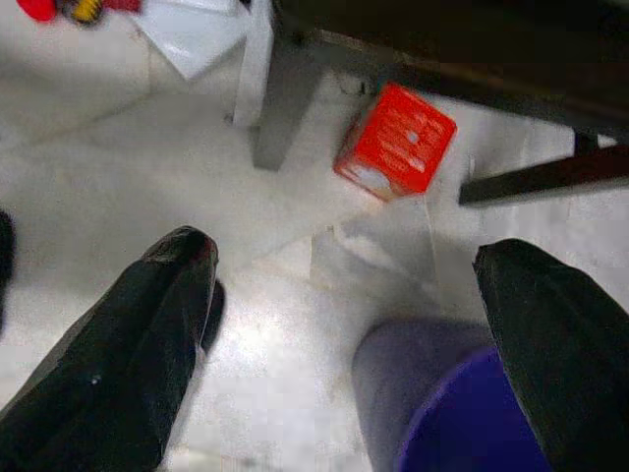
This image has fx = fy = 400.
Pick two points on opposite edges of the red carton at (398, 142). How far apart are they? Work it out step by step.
Physical size ~ 15.3 cm
Edge pixels: (370, 191), (423, 100)
Size in pixels = sqrt((423 - 370)**2 + (191 - 100)**2) = 105 px
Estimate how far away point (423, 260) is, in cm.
66.0
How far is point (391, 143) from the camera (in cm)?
52.8
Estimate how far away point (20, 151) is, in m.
0.56
